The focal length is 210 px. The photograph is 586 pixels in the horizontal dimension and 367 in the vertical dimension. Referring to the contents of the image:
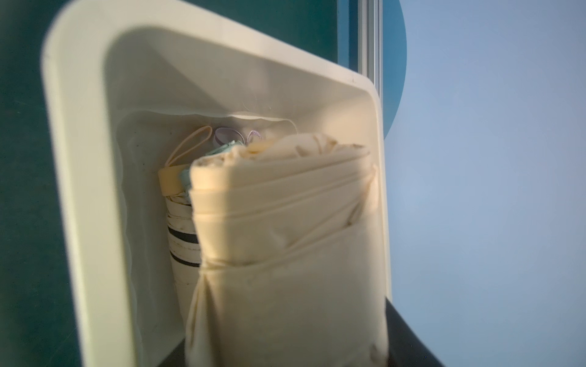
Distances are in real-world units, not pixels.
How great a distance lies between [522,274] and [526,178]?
10.5cm

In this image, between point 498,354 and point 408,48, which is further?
point 408,48

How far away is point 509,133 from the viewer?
0.25 m

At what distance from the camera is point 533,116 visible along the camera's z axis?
0.784 ft

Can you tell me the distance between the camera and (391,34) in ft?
1.17

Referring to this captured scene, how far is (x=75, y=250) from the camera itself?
0.06 m

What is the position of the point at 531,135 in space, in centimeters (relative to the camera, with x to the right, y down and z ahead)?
(28.0, -4.2, 23.9)

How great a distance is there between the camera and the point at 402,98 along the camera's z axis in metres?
0.34

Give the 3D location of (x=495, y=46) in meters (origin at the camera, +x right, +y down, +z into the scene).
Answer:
(0.264, -0.154, 0.265)

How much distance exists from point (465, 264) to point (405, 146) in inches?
6.79

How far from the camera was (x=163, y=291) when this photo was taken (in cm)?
19.7

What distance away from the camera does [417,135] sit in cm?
32.4

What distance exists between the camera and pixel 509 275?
245mm

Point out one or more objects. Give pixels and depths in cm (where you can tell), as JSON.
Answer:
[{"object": "cream black-striped umbrella", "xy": [182, 242], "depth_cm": 17.6}, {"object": "cream folded umbrella", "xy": [285, 254]}]

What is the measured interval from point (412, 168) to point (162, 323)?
0.37m

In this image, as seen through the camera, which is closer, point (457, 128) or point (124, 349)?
point (124, 349)

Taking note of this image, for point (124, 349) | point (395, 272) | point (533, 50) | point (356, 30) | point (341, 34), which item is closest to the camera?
point (124, 349)

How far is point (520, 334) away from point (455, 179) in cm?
17.6
